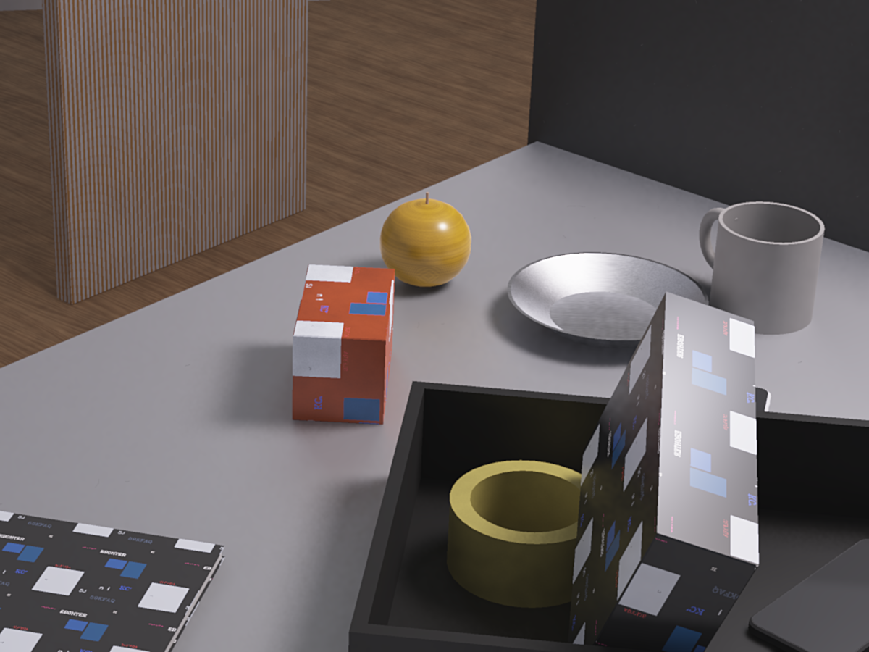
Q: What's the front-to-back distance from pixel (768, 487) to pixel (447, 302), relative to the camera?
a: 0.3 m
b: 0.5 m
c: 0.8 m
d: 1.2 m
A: a
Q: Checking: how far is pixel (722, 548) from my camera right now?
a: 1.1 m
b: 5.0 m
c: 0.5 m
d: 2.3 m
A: a
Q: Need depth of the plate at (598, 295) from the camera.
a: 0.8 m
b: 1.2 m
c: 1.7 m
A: c
